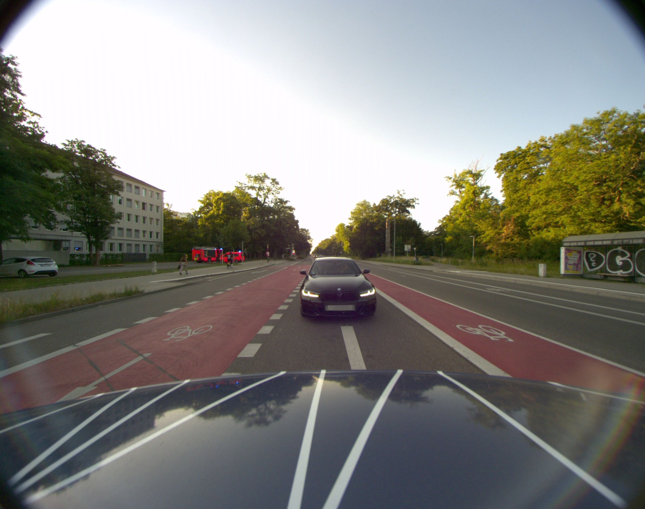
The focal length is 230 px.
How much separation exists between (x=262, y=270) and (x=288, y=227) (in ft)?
108

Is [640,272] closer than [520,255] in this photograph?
Yes

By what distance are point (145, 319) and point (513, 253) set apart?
37.9 meters

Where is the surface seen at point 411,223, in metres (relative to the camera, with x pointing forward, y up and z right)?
(63.26, 9.40, 24.56)

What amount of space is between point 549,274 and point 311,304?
2114cm

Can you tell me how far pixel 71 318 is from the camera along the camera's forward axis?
6633 millimetres

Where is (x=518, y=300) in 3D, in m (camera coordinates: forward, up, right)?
(8.77, -1.68, 7.53)

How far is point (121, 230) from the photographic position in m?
46.7

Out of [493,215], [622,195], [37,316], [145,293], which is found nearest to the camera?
[37,316]

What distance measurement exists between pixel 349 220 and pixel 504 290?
68.8 metres

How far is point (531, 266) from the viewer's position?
19654 millimetres

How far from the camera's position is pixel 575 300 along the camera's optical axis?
355 inches

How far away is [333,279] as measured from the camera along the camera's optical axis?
20.9 ft

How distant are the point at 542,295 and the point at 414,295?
5914 millimetres

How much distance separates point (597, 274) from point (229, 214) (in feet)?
207

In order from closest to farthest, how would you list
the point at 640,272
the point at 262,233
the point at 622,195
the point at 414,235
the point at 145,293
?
the point at 145,293, the point at 640,272, the point at 622,195, the point at 262,233, the point at 414,235

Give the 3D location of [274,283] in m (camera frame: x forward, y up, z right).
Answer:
(13.14, -1.54, -2.84)

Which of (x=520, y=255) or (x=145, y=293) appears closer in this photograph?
(x=145, y=293)

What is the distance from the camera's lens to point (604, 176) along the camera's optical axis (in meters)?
22.2

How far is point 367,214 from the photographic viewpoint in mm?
75522

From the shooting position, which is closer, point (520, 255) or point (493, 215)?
point (520, 255)

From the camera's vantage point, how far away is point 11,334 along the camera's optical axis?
5.27 meters

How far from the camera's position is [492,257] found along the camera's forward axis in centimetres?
3117
